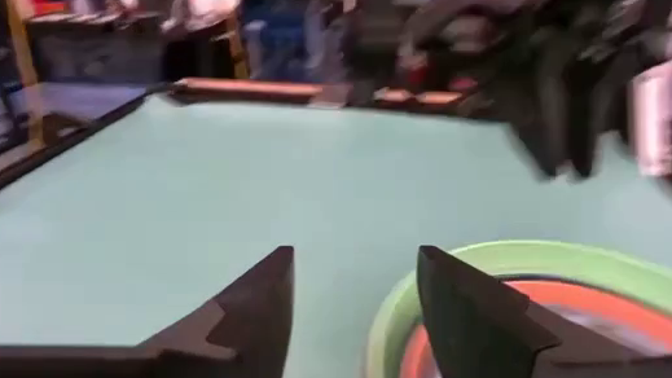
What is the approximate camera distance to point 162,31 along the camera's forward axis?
74.27 inches

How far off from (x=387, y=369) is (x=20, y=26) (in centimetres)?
235.6

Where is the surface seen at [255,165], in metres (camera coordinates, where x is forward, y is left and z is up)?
(0.501, 0.097, 0.029)

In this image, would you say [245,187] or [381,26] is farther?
[381,26]

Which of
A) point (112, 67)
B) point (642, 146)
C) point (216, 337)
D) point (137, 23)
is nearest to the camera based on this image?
point (216, 337)

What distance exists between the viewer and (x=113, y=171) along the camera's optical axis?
0.48 meters

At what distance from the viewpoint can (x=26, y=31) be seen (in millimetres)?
1868

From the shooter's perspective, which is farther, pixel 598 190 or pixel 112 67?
pixel 112 67

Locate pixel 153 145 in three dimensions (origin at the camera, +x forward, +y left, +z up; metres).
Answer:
(0.541, 0.241, 0.057)

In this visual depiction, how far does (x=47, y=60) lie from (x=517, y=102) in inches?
158.84

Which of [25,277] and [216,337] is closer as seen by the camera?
[216,337]

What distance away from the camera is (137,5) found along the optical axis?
1.99 meters

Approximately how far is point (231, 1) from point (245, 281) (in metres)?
2.33

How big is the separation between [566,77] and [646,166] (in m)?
0.39

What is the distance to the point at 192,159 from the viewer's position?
51.0 centimetres

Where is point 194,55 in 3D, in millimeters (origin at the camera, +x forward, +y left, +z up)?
(2124, 730, 690)

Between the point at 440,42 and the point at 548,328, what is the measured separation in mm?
180

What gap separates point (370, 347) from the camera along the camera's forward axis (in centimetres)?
23.7

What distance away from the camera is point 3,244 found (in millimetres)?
354

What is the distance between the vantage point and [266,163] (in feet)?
1.66

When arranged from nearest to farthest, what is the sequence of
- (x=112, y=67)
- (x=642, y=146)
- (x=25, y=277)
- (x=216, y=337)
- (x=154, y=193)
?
(x=216, y=337)
(x=25, y=277)
(x=154, y=193)
(x=642, y=146)
(x=112, y=67)

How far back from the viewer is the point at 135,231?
14.94 inches

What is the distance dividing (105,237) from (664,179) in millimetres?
612
